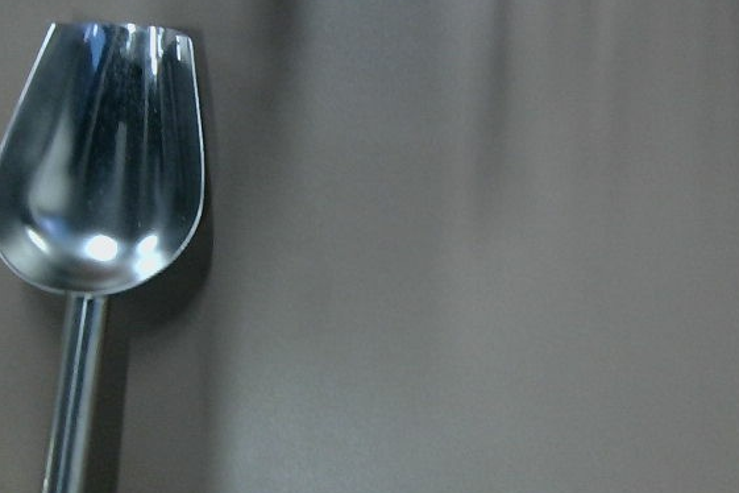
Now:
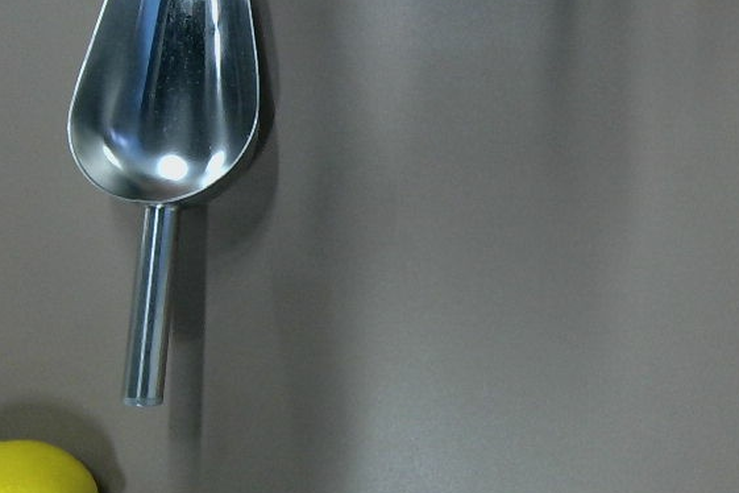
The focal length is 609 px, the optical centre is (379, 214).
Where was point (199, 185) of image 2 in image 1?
[131, 271]
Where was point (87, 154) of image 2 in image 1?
[6, 235]
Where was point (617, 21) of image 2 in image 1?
[539, 129]
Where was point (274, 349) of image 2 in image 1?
[198, 435]
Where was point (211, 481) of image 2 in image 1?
out of view
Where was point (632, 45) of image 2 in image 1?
[552, 152]
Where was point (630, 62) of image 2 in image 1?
[549, 168]
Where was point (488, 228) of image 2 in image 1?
[417, 316]
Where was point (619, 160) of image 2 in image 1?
[537, 256]
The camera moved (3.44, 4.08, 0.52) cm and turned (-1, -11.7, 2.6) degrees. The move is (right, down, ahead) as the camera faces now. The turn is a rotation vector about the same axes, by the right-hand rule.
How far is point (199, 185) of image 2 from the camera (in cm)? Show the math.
Match in image 1: (131, 271)
Lens distortion: small
Without the rotation = (131, 271) rotated by (1, 11.7, -2.6) degrees = (269, 265)
Parallax in y = 265 - 185 = 80 px
Pixels from centre = 265 - 214 = 51 px
Depth = (focal length * move down - pixels from centre * move ahead) / parallax = (609 * 4.08 - 51 * 0.52) / 80 = (2484.72 - 26.52) / 80 = 2458.2 / 80 = 30.7 cm
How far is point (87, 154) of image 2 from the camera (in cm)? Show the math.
Match in image 1: (6, 235)
Lens distortion: small
Without the rotation = (6, 235) rotated by (1, 11.7, -2.6) degrees = (161, 236)
Parallax in y = 236 - 154 = 82 px
Pixels from centre = 236 - 214 = 22 px
Depth = (focal length * move down - pixels from centre * move ahead) / parallax = (609 * 4.08 - 22 * 0.52) / 82 = (2484.72 - 11.44) / 82 = 2473.28 / 82 = 30.2 cm
